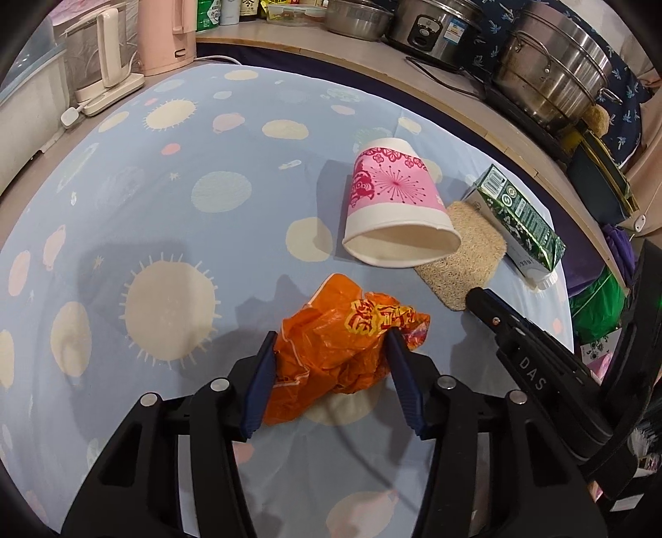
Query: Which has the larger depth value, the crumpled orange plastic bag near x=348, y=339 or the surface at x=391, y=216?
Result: surface at x=391, y=216
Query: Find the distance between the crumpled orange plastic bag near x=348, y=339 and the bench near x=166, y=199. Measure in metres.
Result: 0.168
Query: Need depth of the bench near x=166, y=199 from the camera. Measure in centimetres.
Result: 16.0
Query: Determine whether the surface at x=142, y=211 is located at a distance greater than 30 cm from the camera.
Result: No
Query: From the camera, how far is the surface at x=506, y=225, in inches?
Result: 7.6
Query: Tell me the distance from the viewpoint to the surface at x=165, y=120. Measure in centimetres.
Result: 20.3
